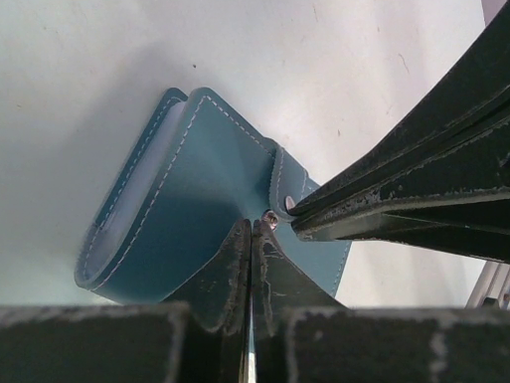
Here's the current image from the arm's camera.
How far apart sideways are the gripper tips and the card holder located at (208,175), and in what direction, in cm?
Answer:
1.4 centimeters to the left
Report the distance the card holder lies ahead of the fingertips along the gripper's heading. Measure in cm.
Answer:
0.8 centimeters
